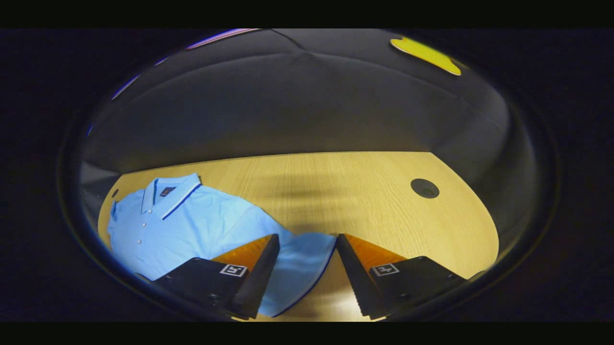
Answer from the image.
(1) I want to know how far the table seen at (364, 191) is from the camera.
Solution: 0.249 m.
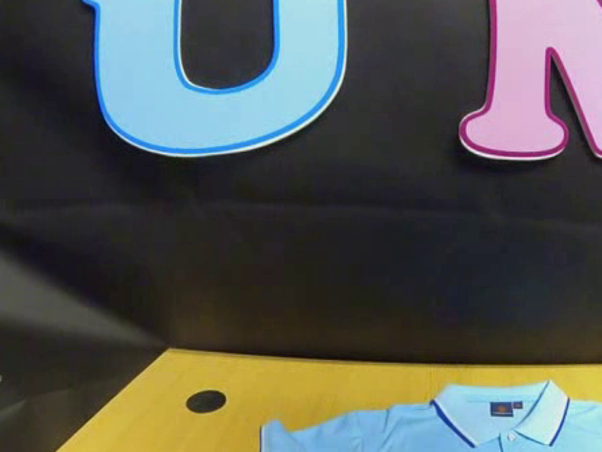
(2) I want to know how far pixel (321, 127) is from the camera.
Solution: 0.425 m.
